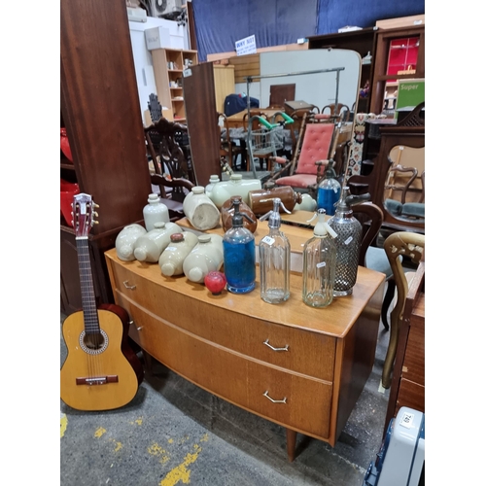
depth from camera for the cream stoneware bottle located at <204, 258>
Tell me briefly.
It's roughly 1.50 meters from the lens.

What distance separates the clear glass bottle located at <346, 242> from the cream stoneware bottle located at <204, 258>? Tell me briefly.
~0.50 meters

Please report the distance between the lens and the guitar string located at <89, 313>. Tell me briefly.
About 1.70 meters.

